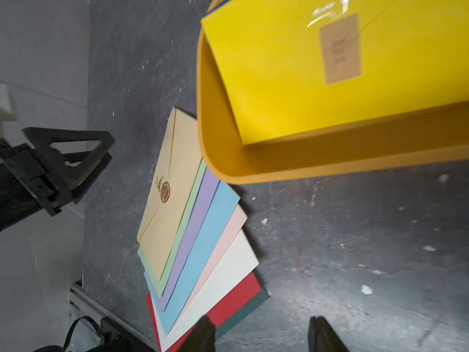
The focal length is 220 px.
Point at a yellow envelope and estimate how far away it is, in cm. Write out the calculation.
Position in the image: (180, 154)
Edges: (150, 265), (191, 116)
Span in pixels = √((191 − 150)² + (265 − 116)²) = 155 px
Real span ≈ 22.8 cm
Distance = focal length × real span / span in pixels = 220 × 22.8 / 155 = 32.4 cm
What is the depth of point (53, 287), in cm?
55.8
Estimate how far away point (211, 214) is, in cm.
28.5
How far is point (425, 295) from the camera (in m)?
0.161
